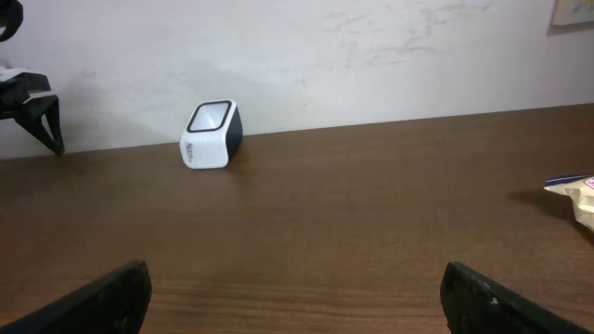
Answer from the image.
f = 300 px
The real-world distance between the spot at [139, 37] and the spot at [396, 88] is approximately 50 centimeters.
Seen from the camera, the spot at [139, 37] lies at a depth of 58 centimeters.
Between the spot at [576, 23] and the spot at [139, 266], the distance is 69 centimeters.
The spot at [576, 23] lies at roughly 48 centimeters from the camera.
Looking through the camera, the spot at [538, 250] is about 29 centimeters away.
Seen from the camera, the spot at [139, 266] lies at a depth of 9 centimeters.
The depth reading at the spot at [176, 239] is 39 centimeters.
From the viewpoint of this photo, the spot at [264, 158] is 55 centimeters away.
